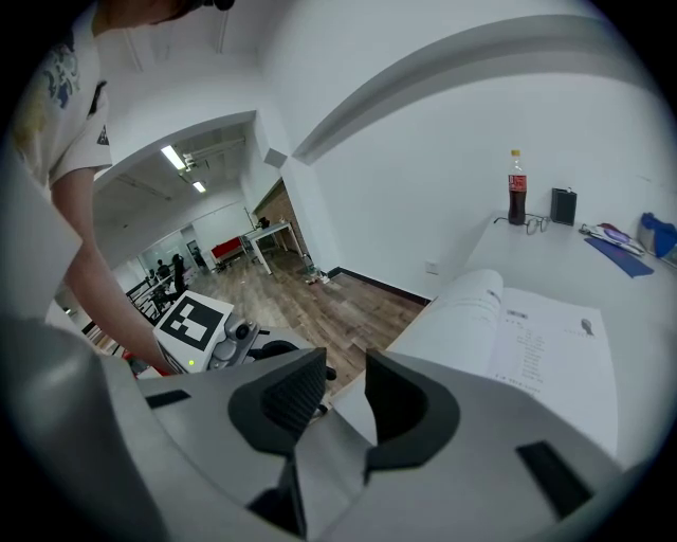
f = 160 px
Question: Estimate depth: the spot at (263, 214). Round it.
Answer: Around 432 cm.

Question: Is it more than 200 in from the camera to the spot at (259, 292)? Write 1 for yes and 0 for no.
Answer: 0

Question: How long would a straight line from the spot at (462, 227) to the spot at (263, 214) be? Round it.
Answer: approx 487 cm

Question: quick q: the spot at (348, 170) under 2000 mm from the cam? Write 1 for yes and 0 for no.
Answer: 1

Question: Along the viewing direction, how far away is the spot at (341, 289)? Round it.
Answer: Roughly 177 cm.

